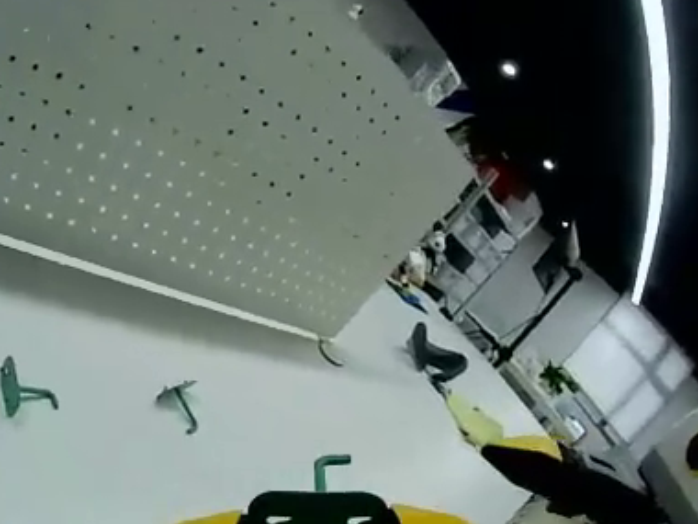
The camera is separated from the green hook seen at (320, 512) by 9.5 centimetres.
The nearer to the camera, of the point at (263, 181) and the point at (67, 216), is the point at (67, 216).
In this photo, of the point at (111, 219) and the point at (147, 473), the more distant one is the point at (111, 219).
In camera coordinates, the perforated mounting plate seen at (153, 138) has a depth of 32.4 centimetres.
In the real scene, the point at (344, 467) and the green hook seen at (320, 512) are separated by 32.6 centimetres, point to point.
The point at (289, 70) lies at roughly 35.5 centimetres from the camera.
